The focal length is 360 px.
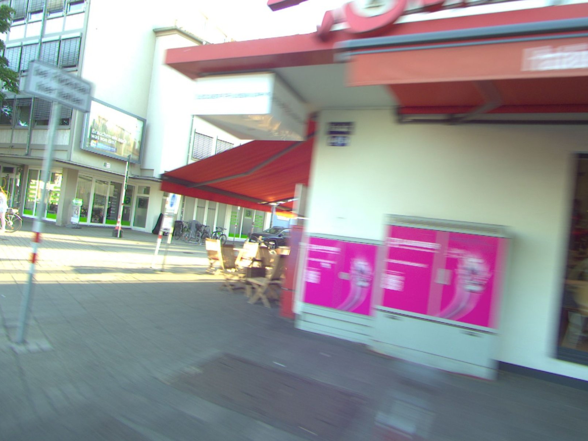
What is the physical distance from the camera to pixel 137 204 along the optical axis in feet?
78.5

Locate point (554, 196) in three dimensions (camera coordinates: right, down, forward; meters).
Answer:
(3.17, -0.28, 4.37)

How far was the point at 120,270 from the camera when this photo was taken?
8.89 meters

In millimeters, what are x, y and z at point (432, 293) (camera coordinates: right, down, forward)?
(1691, 852, 4367)

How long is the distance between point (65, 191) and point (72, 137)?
9.09ft

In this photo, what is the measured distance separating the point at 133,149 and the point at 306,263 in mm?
20663

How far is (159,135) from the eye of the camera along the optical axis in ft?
75.9

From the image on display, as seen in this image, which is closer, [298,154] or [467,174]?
[467,174]

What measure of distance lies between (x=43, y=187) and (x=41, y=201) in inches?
32.2

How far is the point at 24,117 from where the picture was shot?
22.5 m

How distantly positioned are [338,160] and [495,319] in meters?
2.95

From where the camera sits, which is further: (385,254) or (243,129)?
(243,129)

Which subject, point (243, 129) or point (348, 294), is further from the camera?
point (243, 129)

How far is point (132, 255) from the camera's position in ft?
41.9

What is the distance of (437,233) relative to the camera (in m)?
4.41

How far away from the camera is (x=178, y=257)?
1425 cm

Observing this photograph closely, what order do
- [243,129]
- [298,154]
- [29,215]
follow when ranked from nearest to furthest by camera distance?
[243,129], [298,154], [29,215]

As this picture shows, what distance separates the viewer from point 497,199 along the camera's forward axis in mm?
4623

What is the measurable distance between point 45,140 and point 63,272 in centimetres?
1664

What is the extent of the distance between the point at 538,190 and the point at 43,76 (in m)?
5.57

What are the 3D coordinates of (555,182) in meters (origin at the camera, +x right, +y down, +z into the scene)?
(3.19, -0.44, 4.38)

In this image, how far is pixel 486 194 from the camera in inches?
185

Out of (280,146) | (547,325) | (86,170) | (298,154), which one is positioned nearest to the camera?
(547,325)
